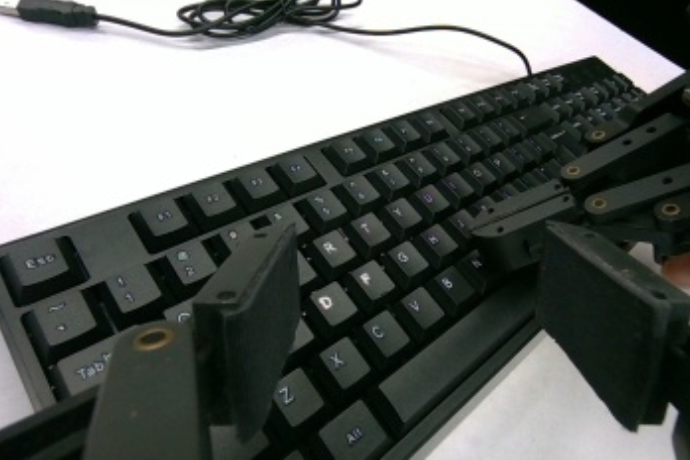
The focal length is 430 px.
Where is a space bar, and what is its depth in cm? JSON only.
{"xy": [423, 381], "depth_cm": 14.7}
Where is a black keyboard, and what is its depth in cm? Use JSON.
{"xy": [417, 322], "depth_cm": 15.9}
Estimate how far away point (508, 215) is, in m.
0.178
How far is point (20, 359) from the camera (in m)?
0.119
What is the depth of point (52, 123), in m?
0.193
